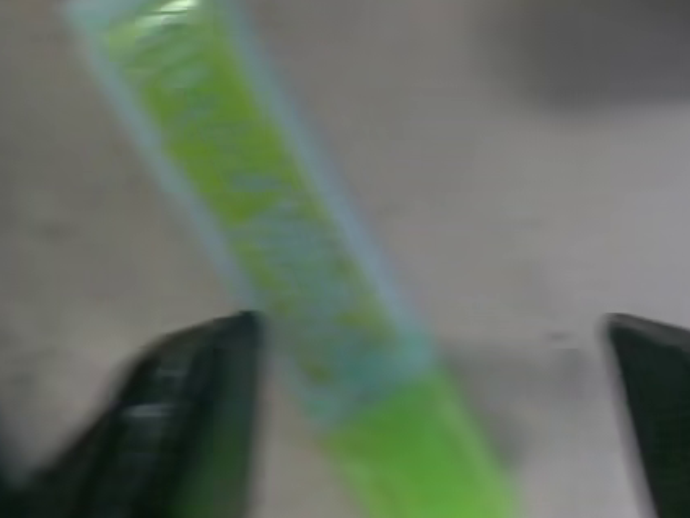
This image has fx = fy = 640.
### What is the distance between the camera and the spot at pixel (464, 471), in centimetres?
10.9

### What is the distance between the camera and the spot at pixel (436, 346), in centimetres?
11.0

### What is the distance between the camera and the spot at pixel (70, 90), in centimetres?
9.7

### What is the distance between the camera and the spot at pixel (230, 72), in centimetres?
10.2

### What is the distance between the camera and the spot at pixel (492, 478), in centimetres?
11.0

